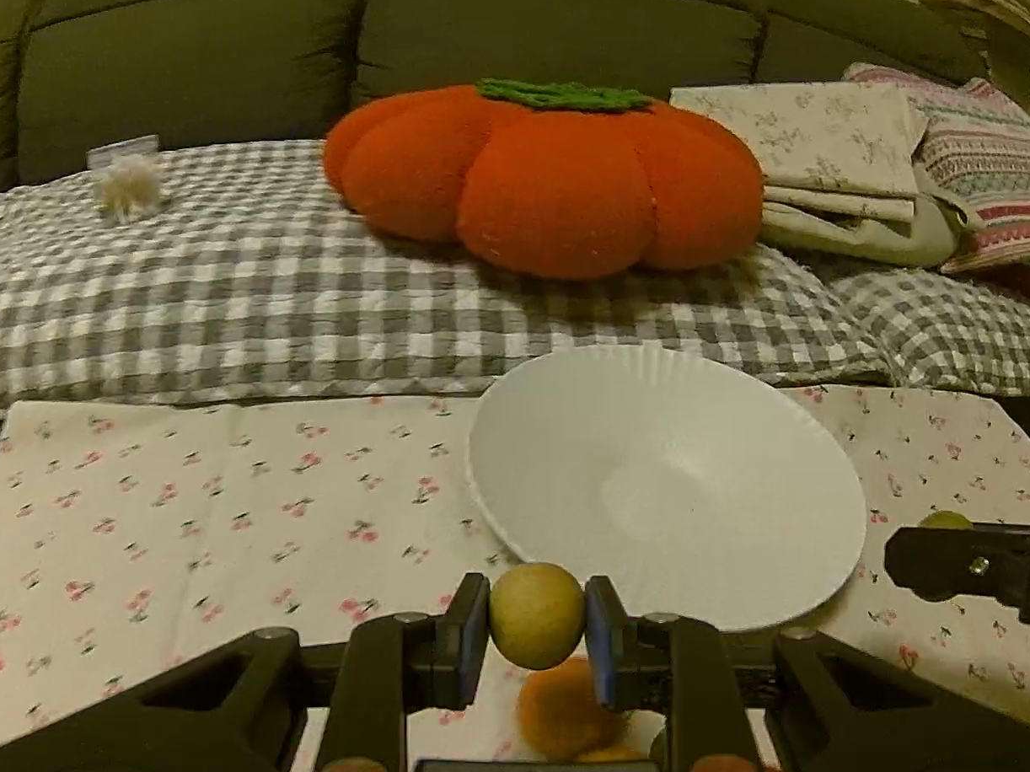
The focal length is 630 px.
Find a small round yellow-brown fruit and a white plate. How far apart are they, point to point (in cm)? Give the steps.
Small round yellow-brown fruit: at (534, 599), depth ≈ 13.3 cm
White plate: at (670, 474), depth ≈ 35.4 cm
Gap in the image plane ≈ 7.8 cm
Depth gap = 35.4 - 13.3 = 22.1 cm
Total distance = √(gap in the image plane² + depth gap²) = √(7.8² + 22.1²) = 23.4 cm
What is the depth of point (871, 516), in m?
0.345
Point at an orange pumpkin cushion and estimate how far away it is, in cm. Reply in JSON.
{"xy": [548, 189], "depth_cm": 36.2}
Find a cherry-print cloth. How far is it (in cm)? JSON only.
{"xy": [117, 543], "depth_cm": 27.4}
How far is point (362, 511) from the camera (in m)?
0.313
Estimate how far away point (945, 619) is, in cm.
28.1
